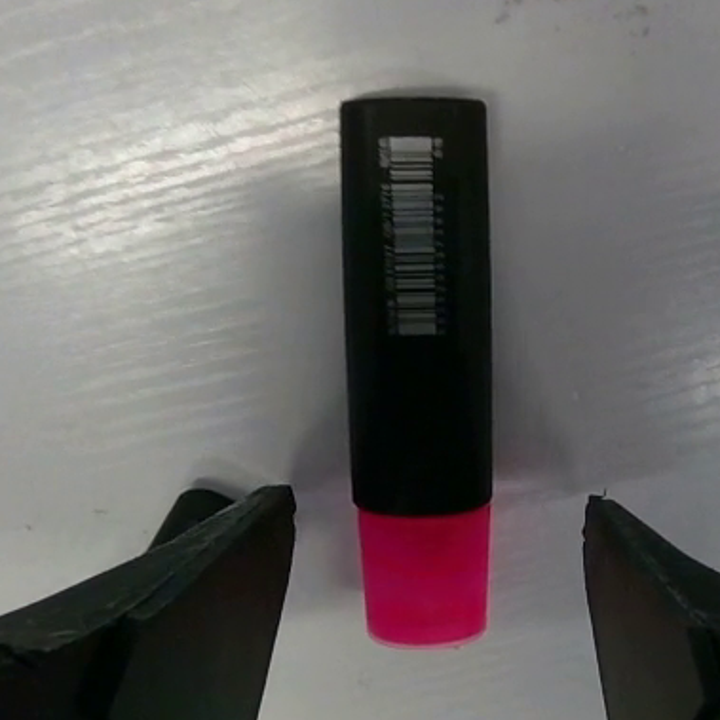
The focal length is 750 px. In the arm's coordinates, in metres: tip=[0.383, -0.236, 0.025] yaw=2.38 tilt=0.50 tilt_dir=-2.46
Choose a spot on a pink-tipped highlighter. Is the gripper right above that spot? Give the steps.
Pink-tipped highlighter: at (415, 162)
Where the gripper would land: (433, 510)
Offset right in the picture ≈ -0.002 m
Offset up in the picture ≈ 0.066 m
Picture right, in the arm's axes = (cos(yaw), sin(yaw)) = (cos(2.38), sin(2.38)) = (-0.724, 0.690)
Picture up, in the arm's axes = (-sin(yaw), cos(yaw)) = (-0.690, -0.724)
Move = offset right × picture right + offset up × picture up = -0.002 × (-0.724, 0.690) + 0.066 × (-0.690, -0.724) = (-0.044, -0.049) m
Goal = tip + move = (0.383, -0.236) + (-0.044, -0.049) = (0.339, -0.285) m
Distance to move = √((-0.044)² + (-0.049)²) = 0.066 m
Lined up (within 0.02 m)? 0.066 ≥ 0.02, so no
